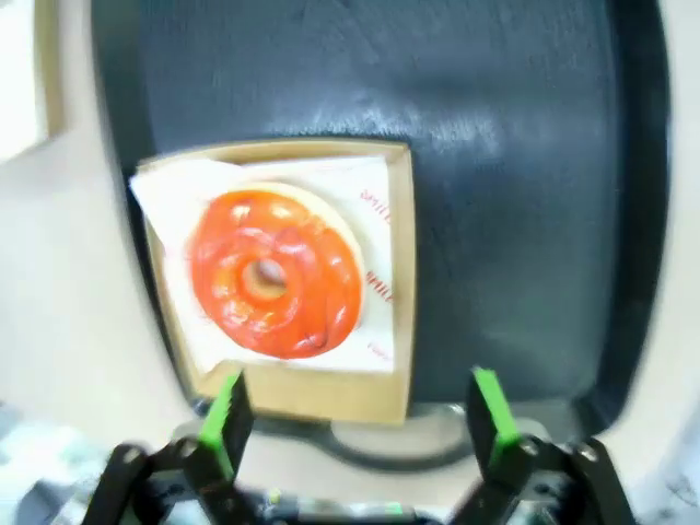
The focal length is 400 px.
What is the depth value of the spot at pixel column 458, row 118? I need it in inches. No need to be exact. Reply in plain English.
Seen from the camera, the spot at pixel column 458, row 118 lies at a depth of 7 in.
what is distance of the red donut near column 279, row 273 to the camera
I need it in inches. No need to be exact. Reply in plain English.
The distance from the camera to the red donut near column 279, row 273 is 7 in.
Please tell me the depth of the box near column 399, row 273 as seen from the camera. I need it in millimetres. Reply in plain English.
From the lens, the box near column 399, row 273 is about 177 mm away.
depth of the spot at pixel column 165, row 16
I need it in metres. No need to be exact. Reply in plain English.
Seen from the camera, the spot at pixel column 165, row 16 lies at a depth of 0.17 m.
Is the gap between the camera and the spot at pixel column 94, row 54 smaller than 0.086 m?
No
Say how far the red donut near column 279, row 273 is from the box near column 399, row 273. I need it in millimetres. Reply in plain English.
Measured point to point, the red donut near column 279, row 273 and the box near column 399, row 273 are 55 mm apart.
